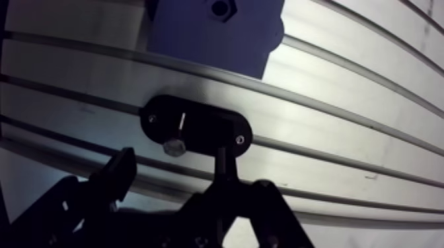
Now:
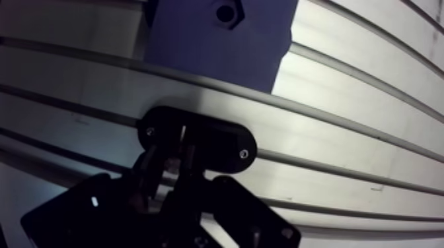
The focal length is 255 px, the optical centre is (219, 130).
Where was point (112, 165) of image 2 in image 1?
[116, 151]
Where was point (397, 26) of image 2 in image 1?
[388, 19]
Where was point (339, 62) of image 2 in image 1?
[330, 54]
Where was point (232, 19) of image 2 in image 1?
[226, 13]
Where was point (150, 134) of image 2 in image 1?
[152, 121]
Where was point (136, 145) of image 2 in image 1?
[139, 132]
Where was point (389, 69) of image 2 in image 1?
[380, 60]
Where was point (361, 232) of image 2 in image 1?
[356, 220]
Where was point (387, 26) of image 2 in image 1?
[378, 19]
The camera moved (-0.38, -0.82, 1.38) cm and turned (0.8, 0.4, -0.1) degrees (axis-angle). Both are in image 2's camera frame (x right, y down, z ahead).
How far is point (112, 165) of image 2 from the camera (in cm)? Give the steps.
In image 1: (116, 151)
Lens distortion: too large to triangulate
Estimated depth ≈ 22.8 cm
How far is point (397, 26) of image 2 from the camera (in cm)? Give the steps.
In image 1: (388, 19)
Lens distortion: too large to triangulate
Estimated depth ≈ 19.4 cm
